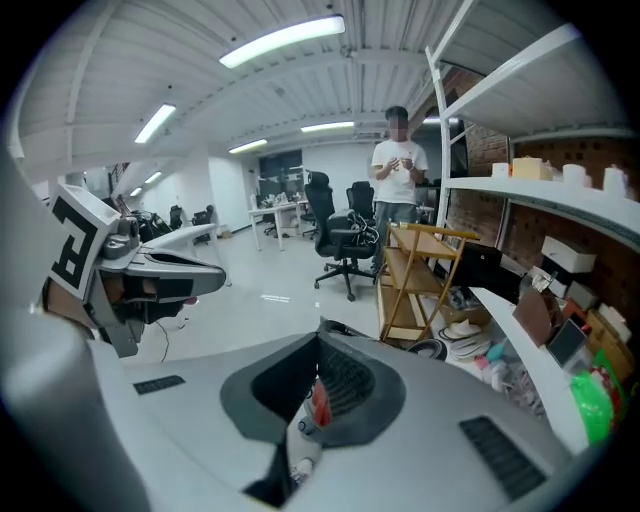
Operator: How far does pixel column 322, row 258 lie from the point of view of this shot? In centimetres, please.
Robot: 222.7 cm
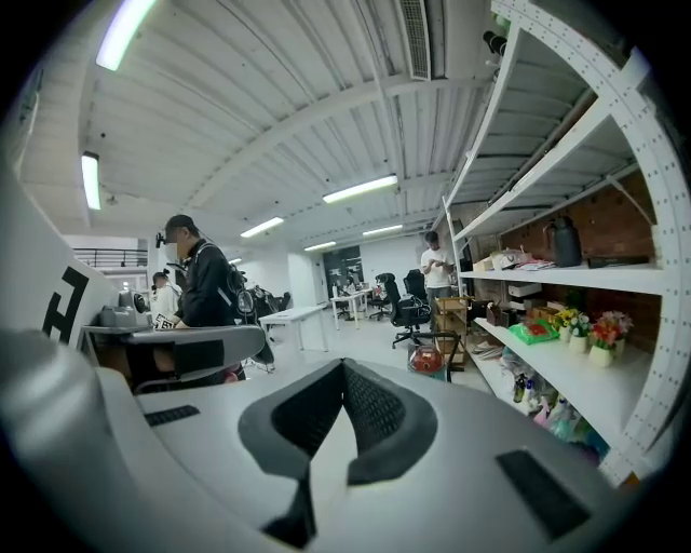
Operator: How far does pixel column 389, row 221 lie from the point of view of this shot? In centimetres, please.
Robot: 475.4 cm
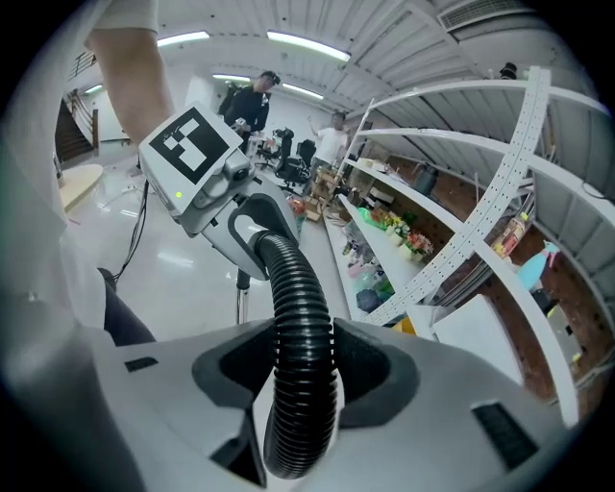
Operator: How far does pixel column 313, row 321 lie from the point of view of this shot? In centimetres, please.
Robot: 9.6 cm
